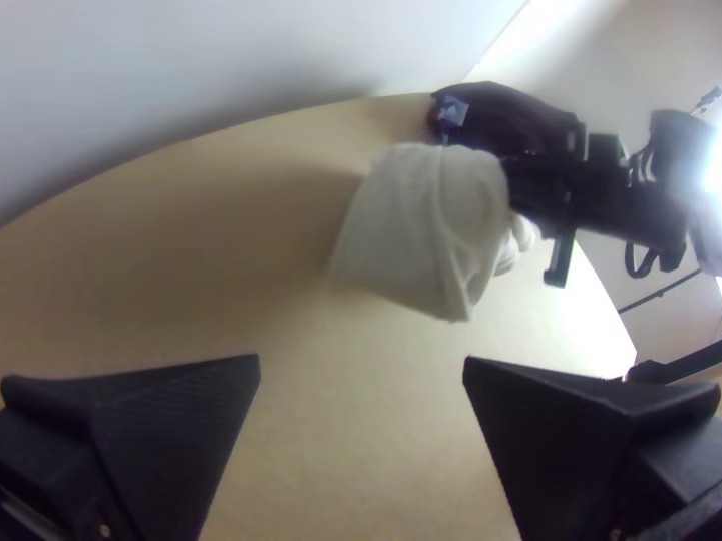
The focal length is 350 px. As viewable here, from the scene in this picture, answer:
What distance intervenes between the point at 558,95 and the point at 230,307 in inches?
77.80

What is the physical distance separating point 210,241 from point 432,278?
22.0 cm

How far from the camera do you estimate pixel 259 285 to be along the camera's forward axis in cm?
33.1

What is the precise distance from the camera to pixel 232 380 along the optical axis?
0.087 meters

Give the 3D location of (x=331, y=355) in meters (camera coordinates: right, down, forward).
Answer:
(-0.029, 0.083, 0.331)

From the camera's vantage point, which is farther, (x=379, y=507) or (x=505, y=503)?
(x=505, y=503)

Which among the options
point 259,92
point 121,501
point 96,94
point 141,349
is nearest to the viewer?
point 121,501

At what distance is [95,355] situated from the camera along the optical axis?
234 millimetres

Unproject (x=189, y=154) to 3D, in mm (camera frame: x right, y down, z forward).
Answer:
(-203, -138, 357)

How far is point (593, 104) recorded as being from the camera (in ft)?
4.521

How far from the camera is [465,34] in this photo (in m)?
0.704

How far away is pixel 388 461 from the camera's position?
306mm

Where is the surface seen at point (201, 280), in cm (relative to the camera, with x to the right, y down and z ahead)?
(-15.3, 0.9, 30.8)

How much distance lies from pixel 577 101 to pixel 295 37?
1.697 meters

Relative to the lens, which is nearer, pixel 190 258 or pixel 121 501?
pixel 121 501

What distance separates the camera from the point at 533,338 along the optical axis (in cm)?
46.4

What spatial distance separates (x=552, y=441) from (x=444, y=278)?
0.742 feet

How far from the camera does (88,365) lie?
22.7cm

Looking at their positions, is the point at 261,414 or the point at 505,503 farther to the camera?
the point at 505,503

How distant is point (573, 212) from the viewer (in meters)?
0.250

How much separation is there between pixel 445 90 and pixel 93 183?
541mm

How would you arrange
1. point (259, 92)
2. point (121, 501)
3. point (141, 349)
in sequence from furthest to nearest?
point (259, 92)
point (141, 349)
point (121, 501)

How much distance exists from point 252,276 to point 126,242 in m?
0.137
